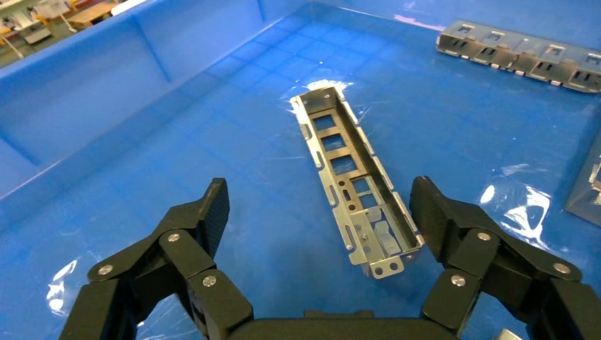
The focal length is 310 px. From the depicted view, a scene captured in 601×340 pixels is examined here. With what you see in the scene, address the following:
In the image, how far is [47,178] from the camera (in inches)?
9.00

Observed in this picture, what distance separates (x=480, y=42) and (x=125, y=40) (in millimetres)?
275

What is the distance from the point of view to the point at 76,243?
7.54 inches

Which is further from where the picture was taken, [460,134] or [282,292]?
[460,134]

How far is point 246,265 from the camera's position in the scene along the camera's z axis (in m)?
0.170

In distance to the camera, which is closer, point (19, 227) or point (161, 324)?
point (161, 324)

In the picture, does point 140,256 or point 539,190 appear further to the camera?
point 539,190

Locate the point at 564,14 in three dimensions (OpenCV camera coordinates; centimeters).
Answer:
(18.8, -11.4, 21.9)

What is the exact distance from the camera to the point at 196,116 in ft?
0.825

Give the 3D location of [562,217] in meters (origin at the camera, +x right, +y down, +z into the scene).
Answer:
(0.139, 0.023, 0.162)

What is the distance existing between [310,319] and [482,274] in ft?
0.168

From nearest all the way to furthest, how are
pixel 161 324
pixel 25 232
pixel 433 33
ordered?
pixel 161 324, pixel 25 232, pixel 433 33

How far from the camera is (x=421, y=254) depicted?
0.160 meters

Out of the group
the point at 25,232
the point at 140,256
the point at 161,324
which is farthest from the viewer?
the point at 25,232

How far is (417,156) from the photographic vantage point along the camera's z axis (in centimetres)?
19.9

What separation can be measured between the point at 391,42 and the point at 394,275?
214 millimetres

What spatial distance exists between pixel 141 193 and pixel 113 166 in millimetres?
40

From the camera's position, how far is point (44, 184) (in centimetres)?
22.5

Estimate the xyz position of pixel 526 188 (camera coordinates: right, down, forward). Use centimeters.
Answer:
(12.9, 0.9, 17.5)

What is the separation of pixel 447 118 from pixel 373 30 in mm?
134

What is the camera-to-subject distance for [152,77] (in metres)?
0.262

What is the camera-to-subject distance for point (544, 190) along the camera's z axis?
6.81 inches

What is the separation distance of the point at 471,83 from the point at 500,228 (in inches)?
6.28
